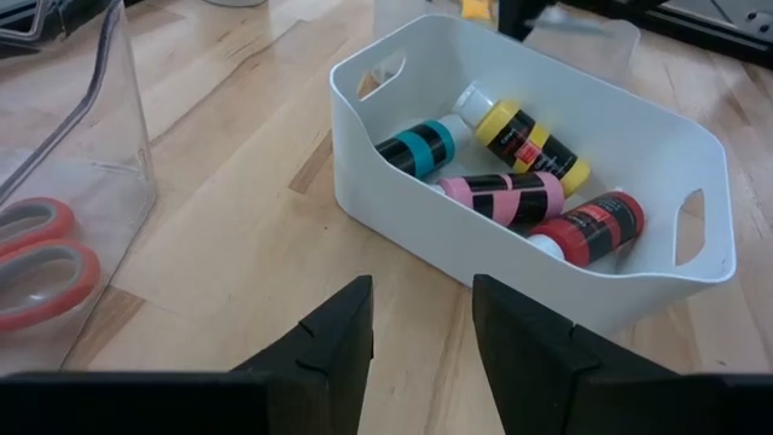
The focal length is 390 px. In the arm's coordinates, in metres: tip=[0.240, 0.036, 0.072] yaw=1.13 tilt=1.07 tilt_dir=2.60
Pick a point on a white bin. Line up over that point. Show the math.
White bin: at (654, 155)
Where the gripper would land: (377, 390)
Offset right in the picture ≈ 0.162 m
Offset up in the picture ≈ 0.132 m
Picture right, in the arm's axes = (cos(yaw), sin(yaw)) = (cos(1.13), sin(1.13)) = (0.427, 0.904)
Picture up, in the arm's axes = (-sin(yaw), cos(yaw)) = (-0.904, 0.427)
Move = offset right × picture right + offset up × picture up = 0.162 × (0.427, 0.904) + 0.132 × (-0.904, 0.427) = (-0.050, 0.203) m
Target = tip + move = (0.240, 0.036) + (-0.050, 0.203) = (0.190, 0.239) m
Distance to move = √((-0.050)² + 0.203²) = 0.209 m
Lined up already (within 0.02 m)? 0.209 ≥ 0.02, so no
